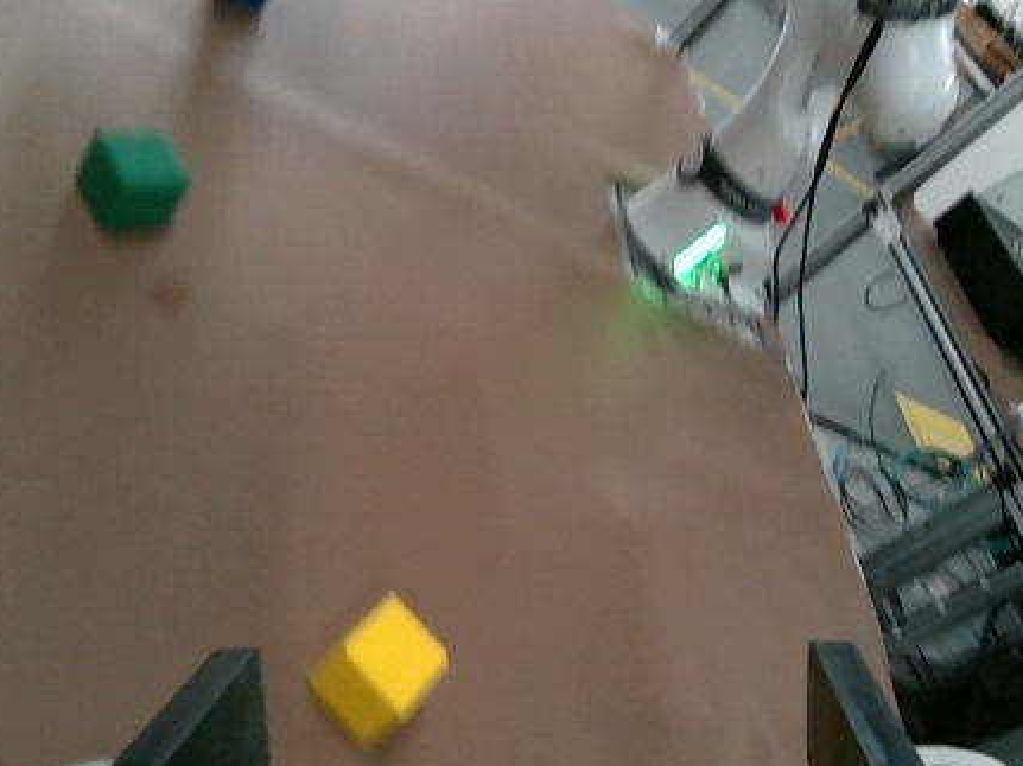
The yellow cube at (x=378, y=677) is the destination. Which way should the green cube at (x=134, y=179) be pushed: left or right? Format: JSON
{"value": "right"}

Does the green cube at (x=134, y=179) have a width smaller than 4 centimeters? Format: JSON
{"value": false}

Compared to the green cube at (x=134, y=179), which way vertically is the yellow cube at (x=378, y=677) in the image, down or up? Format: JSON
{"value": "down"}

